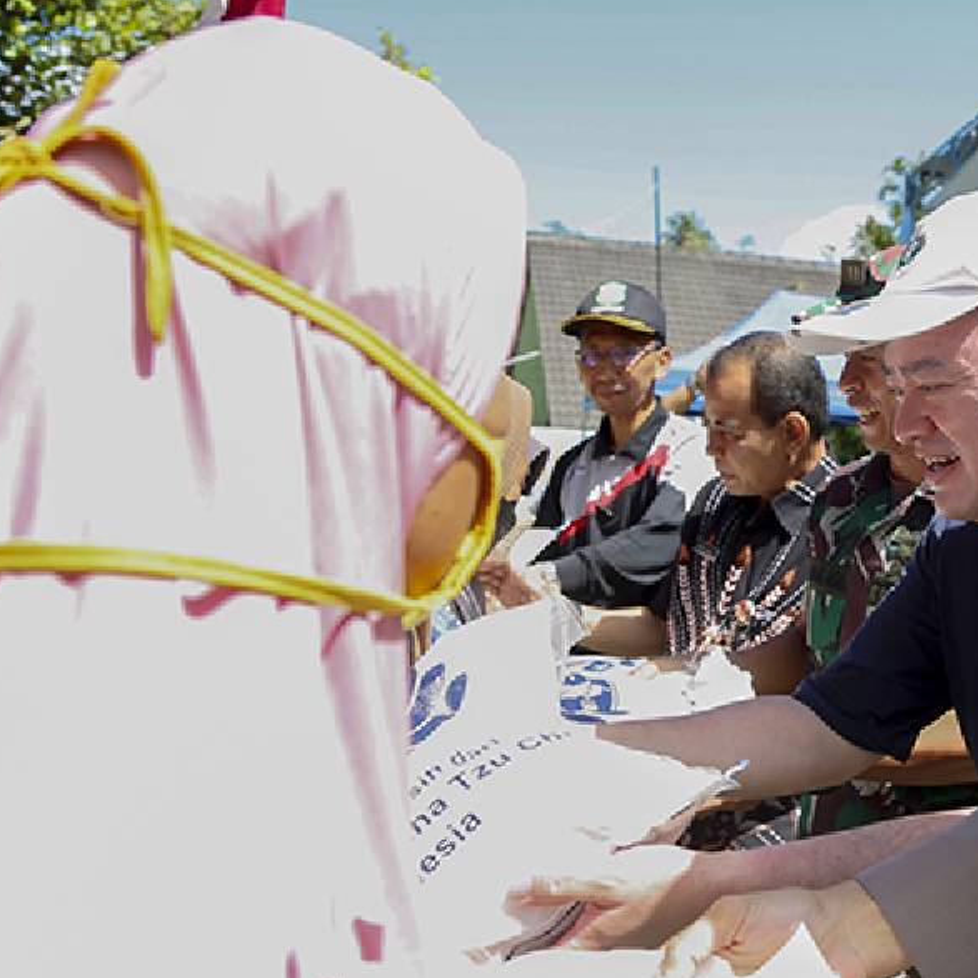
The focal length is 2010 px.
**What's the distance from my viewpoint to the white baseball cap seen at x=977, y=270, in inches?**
Approximately 65.1 inches

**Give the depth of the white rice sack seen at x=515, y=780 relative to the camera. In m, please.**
Approximately 1.243 metres

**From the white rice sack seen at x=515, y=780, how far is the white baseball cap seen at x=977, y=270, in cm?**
Approximately 64.2 centimetres

